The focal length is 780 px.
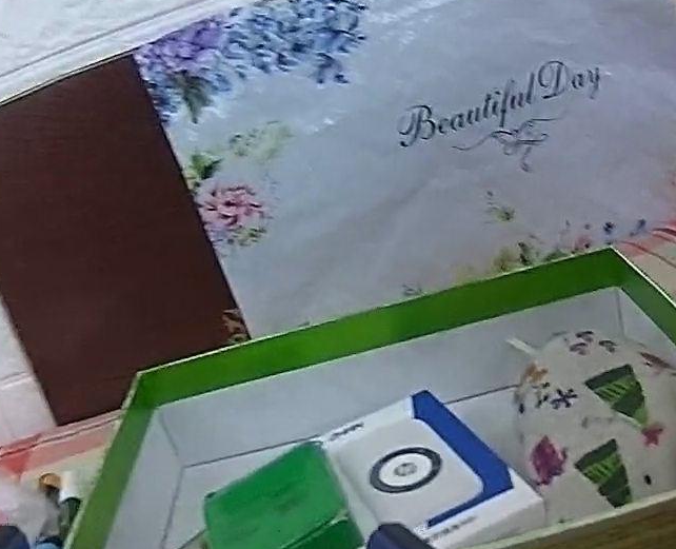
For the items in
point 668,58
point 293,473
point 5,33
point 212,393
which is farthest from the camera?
point 668,58

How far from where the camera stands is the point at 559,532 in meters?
0.23

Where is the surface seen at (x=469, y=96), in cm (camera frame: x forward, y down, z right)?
(56.3, -13.0, 9.8)

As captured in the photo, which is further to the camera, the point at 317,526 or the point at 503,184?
the point at 503,184

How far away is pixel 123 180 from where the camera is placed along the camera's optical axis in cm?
54.4

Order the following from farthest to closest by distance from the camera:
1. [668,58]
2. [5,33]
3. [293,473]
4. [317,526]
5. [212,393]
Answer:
1. [668,58]
2. [5,33]
3. [212,393]
4. [293,473]
5. [317,526]

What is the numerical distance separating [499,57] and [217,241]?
0.25 m

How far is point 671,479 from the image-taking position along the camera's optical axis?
0.28m

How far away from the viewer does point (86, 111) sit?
53.0 cm

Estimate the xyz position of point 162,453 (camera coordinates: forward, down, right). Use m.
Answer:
(0.422, 0.100, -0.097)

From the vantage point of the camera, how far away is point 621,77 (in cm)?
57.5

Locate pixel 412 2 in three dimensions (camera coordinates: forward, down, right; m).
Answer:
(0.541, -0.195, 0.058)

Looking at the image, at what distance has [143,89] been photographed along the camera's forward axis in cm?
53.2

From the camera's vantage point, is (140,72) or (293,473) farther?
(140,72)

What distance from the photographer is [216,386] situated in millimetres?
434

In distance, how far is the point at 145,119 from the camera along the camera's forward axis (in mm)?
536

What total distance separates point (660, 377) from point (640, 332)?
0.08m

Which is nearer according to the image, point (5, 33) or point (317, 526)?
point (317, 526)

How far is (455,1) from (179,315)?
309mm

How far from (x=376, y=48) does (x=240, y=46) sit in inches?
3.76

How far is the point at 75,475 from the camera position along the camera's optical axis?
46.5 cm

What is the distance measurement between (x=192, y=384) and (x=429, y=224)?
0.766ft

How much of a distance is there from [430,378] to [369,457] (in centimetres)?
8.9
